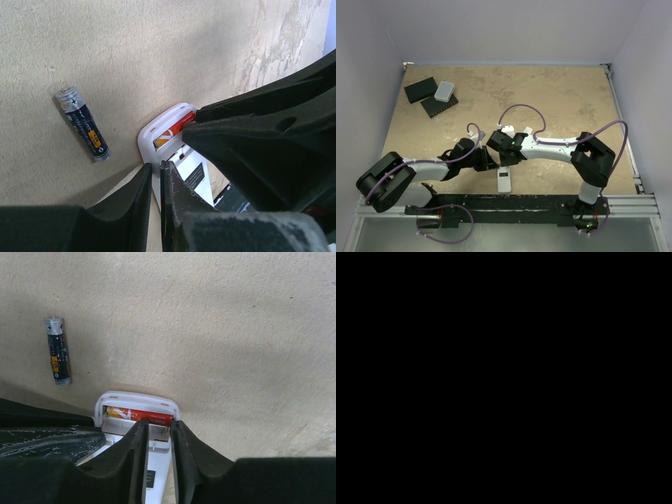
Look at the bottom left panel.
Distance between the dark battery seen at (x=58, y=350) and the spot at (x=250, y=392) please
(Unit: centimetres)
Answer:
Estimated: 12.2 cm.
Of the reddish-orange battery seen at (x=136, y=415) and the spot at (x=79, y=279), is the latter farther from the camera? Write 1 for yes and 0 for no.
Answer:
0
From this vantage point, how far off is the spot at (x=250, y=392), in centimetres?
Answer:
Its depth is about 15.6 cm.
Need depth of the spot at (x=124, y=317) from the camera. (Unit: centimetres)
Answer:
The spot at (x=124, y=317) sits about 13.9 cm away.
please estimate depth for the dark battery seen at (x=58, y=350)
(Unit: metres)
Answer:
About 0.140 m.
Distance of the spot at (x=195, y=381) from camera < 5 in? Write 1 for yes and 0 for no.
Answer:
0
